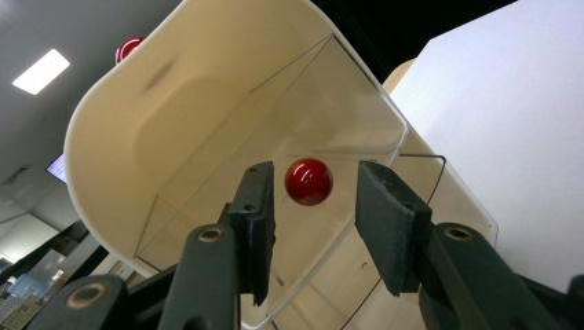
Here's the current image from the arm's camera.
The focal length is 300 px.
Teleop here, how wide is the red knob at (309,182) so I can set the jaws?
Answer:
14 mm.
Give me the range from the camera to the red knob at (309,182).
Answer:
93 mm.
